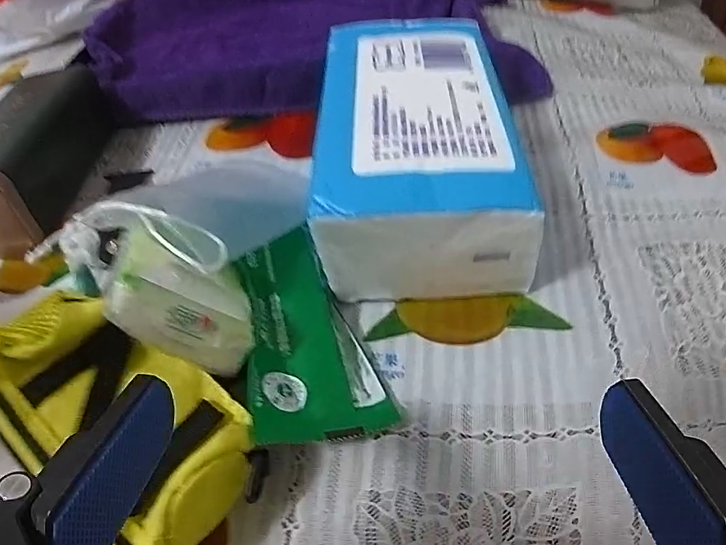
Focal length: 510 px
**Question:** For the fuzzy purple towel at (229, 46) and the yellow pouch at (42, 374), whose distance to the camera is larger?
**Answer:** the fuzzy purple towel

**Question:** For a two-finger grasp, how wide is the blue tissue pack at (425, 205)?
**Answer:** 8.5 centimetres

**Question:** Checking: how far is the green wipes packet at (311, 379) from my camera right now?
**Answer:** 18.1 centimetres

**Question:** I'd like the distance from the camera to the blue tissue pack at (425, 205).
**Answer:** 18.1 centimetres

